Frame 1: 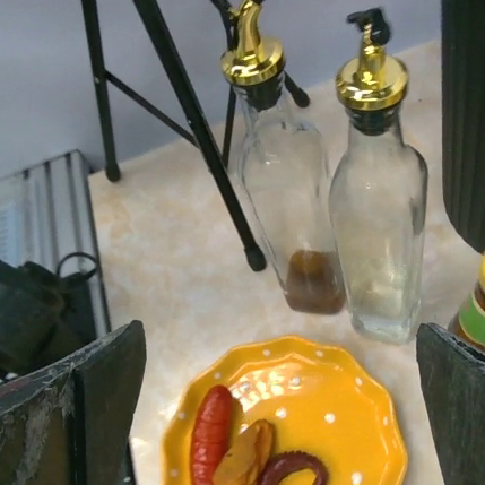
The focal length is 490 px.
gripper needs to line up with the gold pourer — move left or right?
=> Right
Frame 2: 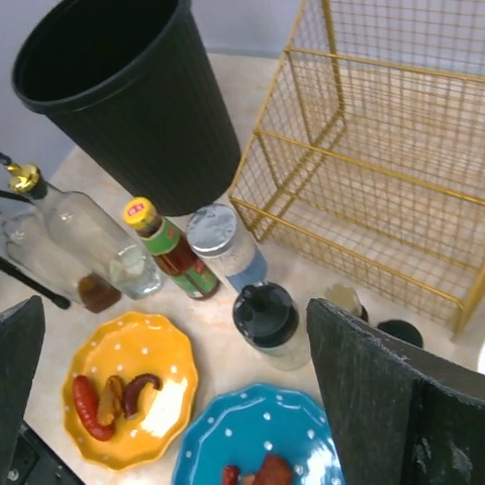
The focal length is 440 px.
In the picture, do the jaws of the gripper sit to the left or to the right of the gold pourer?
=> Right
